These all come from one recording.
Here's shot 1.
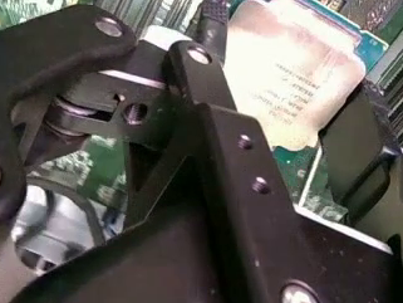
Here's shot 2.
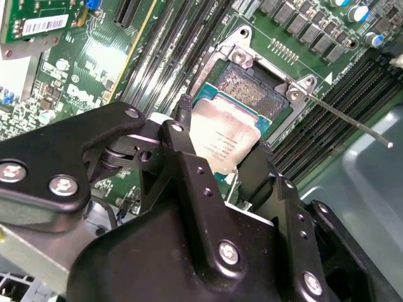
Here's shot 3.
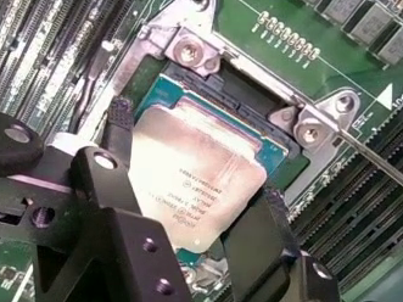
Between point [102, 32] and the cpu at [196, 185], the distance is 53 millimetres.
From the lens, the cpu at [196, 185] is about 148 millimetres away.
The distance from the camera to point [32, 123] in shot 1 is 91 millimetres.
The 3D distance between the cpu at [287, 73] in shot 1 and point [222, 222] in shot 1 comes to 80 millimetres.
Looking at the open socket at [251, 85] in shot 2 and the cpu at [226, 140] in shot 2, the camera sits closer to the cpu.
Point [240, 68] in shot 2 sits 164 millimetres from the camera.
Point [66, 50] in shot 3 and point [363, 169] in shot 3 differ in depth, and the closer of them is point [66, 50] in shot 3.
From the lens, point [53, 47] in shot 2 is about 165 millimetres away.
